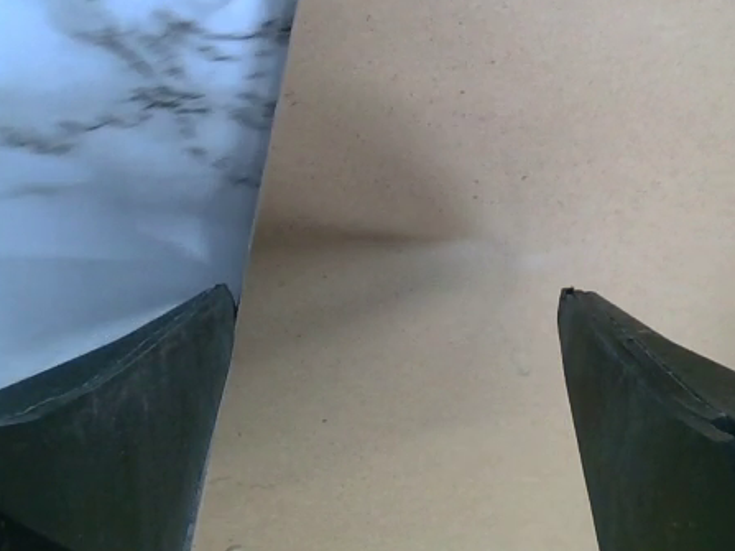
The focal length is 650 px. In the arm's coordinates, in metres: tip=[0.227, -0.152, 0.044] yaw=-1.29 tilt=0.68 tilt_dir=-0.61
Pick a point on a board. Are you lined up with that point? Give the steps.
Board: at (605, 73)
Going straight down, the gripper lands at: (359, 266)
Offset right in the picture ≈ 0.074 m
Offset up in the picture ≈ 0.042 m
Picture right, in the arm's axes = (cos(yaw), sin(yaw)) = (cos(-1.29), sin(-1.29)) = (0.277, -0.961)
Picture up, in the arm's axes = (-sin(yaw), cos(yaw)) = (0.961, 0.277)
Move = offset right × picture right + offset up × picture up = 0.074 × (0.277, -0.961) + 0.042 × (0.961, 0.277) = (0.061, -0.059) m
Target = tip + move = (0.227, -0.152) + (0.061, -0.059) = (0.288, -0.211) m
Length of the move = √(0.061² + (-0.059)²) = 0.085 m
Lined up (within 0.02 m)? 0.085 ≥ 0.02, so no
